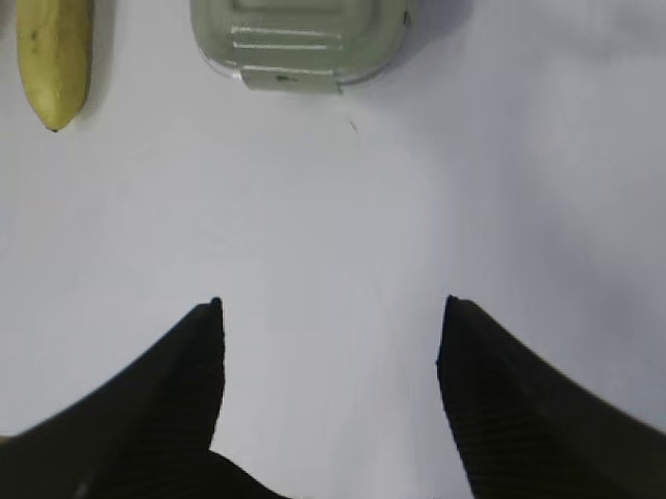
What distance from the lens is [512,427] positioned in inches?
3.18

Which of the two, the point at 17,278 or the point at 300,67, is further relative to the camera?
the point at 17,278

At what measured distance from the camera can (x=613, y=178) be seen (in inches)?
9.83

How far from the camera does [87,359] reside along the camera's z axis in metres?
0.308

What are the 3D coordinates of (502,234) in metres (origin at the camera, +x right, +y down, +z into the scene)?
(0.085, 0.002, 0.260)

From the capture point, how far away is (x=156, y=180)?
0.991 ft

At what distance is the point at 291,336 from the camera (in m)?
0.281

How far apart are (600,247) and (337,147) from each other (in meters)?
0.142

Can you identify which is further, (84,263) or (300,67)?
(84,263)

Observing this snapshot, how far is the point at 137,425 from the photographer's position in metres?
0.072

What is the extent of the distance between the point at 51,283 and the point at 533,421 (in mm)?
314

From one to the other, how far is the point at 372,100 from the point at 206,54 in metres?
0.089

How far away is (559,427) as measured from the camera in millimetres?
71

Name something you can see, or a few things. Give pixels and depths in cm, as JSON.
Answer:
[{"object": "lunch box", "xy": [297, 36], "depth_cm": 22.5}]

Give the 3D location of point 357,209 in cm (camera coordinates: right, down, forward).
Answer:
(1.2, -1.1, 27.6)

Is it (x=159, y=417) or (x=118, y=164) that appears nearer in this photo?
(x=159, y=417)

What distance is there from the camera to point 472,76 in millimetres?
266

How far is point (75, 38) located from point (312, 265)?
7.41 inches
